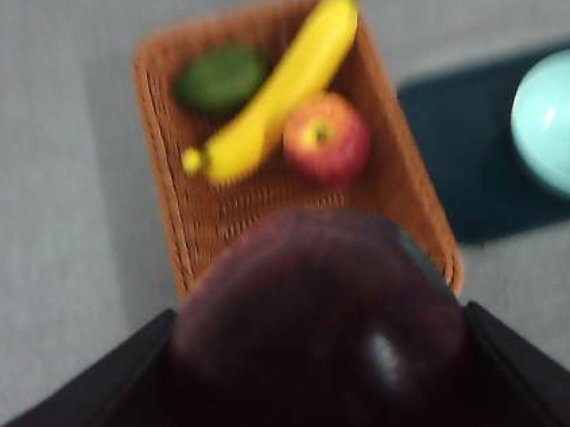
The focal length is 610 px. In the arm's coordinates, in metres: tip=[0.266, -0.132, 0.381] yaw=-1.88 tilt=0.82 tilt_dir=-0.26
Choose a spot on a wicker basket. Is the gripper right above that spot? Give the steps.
Wicker basket: at (204, 216)
Going straight down, the gripper lands at: (329, 324)
Gap right in the image ≈ -0.114 m
Gap up in the image ≈ 0.161 m
Image right, in the arm's axes = (cos(yaw), sin(yaw)) = (cos(-1.88), sin(-1.88)) = (-0.304, -0.953)
Image up, in the arm's axes = (-sin(yaw), cos(yaw)) = (0.953, -0.304)
Move = gap right × image right + gap up × image up = -0.114 × (-0.304, -0.953) + 0.161 × (0.953, -0.304) = (0.188, 0.060) m
Goal = tip + move = (0.266, -0.132) + (0.188, 0.060) = (0.454, -0.072) m
Length of the move = √(0.188² + 0.060²) = 0.197 m
Lined up (within 0.02 m)? 0.197 ≥ 0.02, so no
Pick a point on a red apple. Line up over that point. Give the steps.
Red apple: at (328, 136)
Going straight down, the gripper lands at: (329, 324)
Gap right in the image ≈ -0.013 m
Gap up in the image ≈ 0.202 m
Image right, in the arm's axes = (cos(yaw), sin(yaw)) = (cos(-1.88), sin(-1.88)) = (-0.304, -0.953)
Image up, in the arm's axes = (-sin(yaw), cos(yaw)) = (0.953, -0.304)
Move = gap right × image right + gap up × image up = -0.013 × (-0.304, -0.953) + 0.202 × (0.953, -0.304) = (0.196, -0.049) m
Goal = tip + move = (0.266, -0.132) + (0.196, -0.049) = (0.462, -0.181) m
Length of the move = √(0.196² + (-0.049)²) = 0.202 m
Lined up before the move (within 0.02 m)? 0.202 ≥ 0.02, so no
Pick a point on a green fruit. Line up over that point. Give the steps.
Green fruit: at (228, 74)
Going straight down, the gripper lands at: (329, 324)
Gap right in the image ≈ -0.095 m
Gap up in the image ≈ 0.268 m
Image right, in the arm's axes = (cos(yaw), sin(yaw)) = (cos(-1.88), sin(-1.88)) = (-0.304, -0.953)
Image up, in the arm's axes = (-sin(yaw), cos(yaw)) = (0.953, -0.304)
Move = gap right × image right + gap up × image up = -0.095 × (-0.304, -0.953) + 0.268 × (0.953, -0.304) = (0.284, 0.009) m
Goal = tip + move = (0.266, -0.132) + (0.284, 0.009) = (0.550, -0.123) m
Length of the move = √(0.284² + 0.009²) = 0.284 m
Lined up before the move (within 0.02 m)? 0.284 ≥ 0.02, so no
